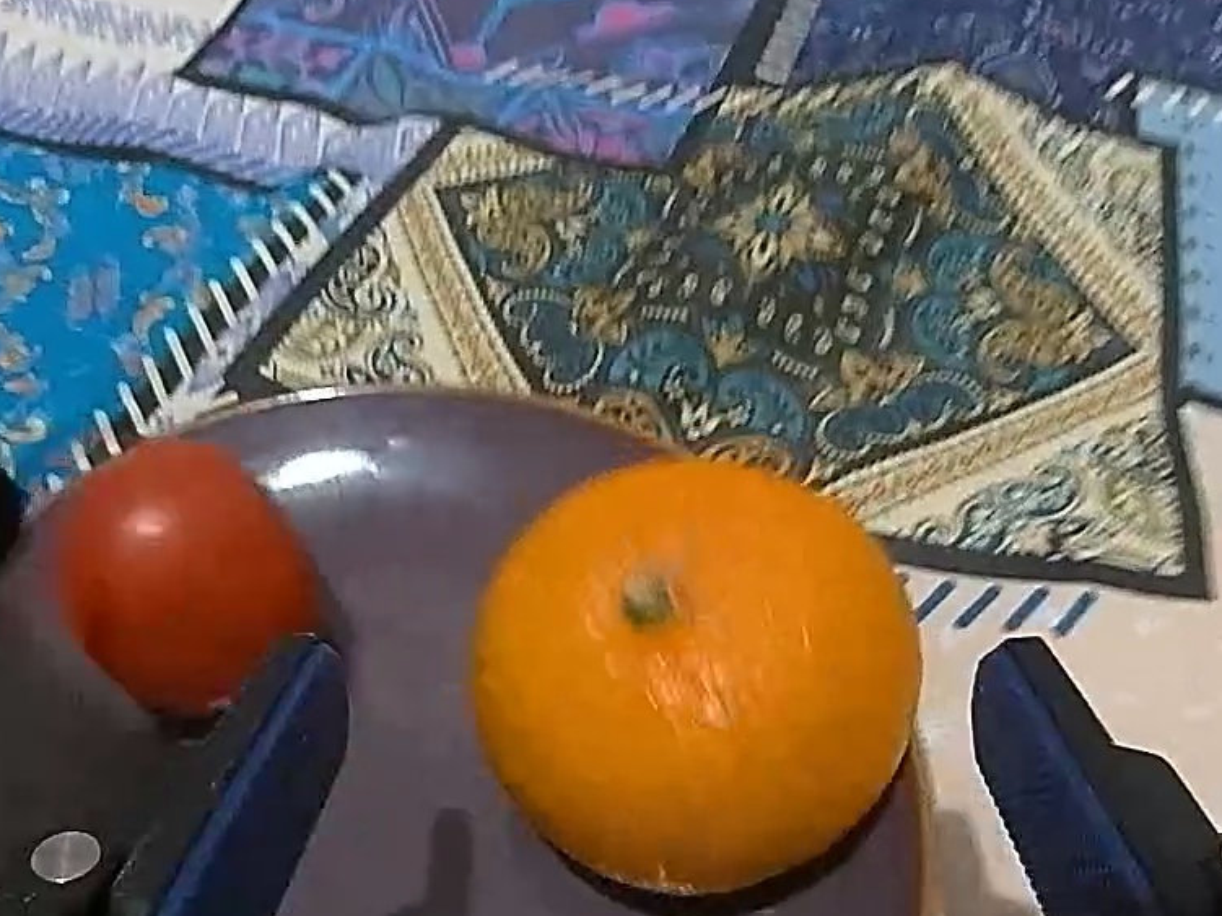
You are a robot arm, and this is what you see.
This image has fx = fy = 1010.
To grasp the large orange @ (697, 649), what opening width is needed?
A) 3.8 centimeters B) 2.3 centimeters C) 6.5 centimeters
C)
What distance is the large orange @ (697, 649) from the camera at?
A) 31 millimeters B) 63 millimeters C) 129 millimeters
C)
